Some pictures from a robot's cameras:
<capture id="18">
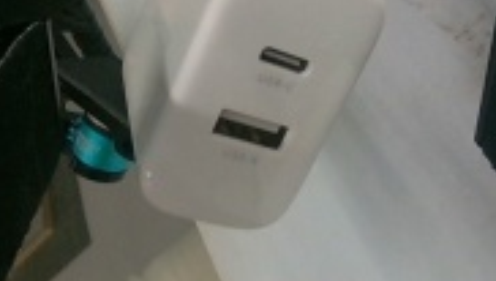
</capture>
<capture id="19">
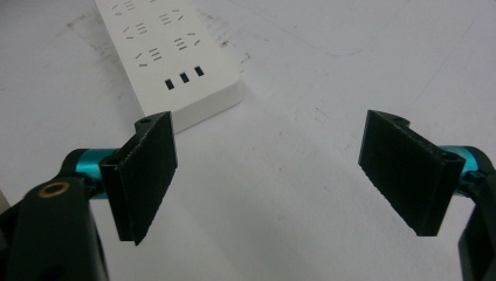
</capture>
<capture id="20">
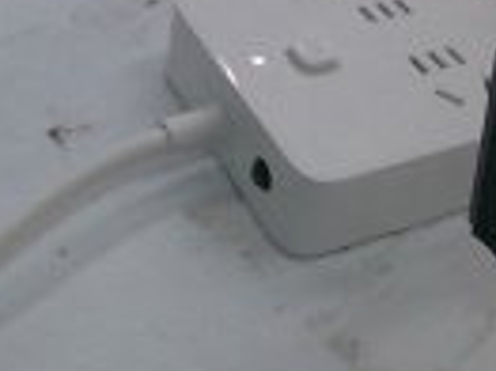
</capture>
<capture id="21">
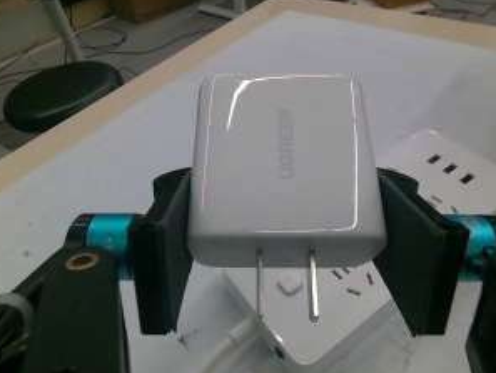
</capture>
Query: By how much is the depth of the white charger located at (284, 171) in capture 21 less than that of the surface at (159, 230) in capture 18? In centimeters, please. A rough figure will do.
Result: 126 cm
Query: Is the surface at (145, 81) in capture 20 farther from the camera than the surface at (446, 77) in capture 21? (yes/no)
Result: No
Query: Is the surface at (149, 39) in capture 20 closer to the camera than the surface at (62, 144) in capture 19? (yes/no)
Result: No
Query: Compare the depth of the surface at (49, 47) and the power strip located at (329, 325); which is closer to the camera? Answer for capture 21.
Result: The power strip located at (329, 325)
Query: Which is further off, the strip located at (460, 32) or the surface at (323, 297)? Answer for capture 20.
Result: The strip located at (460, 32)
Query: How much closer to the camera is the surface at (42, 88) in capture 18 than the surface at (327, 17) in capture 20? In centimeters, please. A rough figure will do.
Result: 15 cm
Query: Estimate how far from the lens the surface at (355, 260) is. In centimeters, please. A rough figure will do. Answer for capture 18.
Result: 23 cm
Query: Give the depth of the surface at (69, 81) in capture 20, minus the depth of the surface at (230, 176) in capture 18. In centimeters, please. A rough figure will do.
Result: 16 cm
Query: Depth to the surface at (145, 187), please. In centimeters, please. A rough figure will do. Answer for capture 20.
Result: 23 cm
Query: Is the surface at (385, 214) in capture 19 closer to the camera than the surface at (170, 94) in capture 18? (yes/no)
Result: No
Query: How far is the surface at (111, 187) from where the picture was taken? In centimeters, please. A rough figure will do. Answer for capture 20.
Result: 23 cm
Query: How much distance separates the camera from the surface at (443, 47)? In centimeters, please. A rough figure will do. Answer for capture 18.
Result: 24 cm
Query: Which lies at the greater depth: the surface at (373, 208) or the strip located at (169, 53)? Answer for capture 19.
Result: The strip located at (169, 53)
